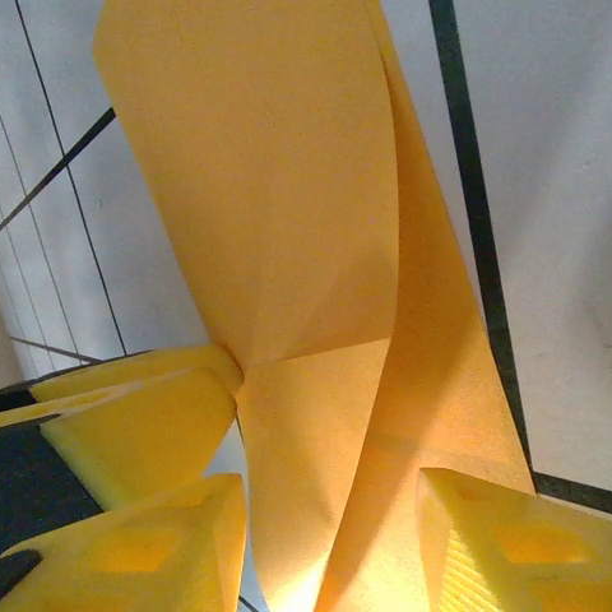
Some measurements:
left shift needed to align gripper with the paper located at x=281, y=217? Yes
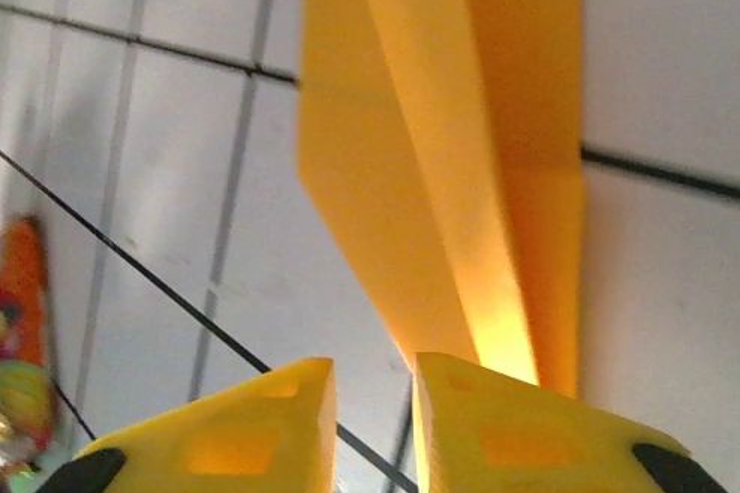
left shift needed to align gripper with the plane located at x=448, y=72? No
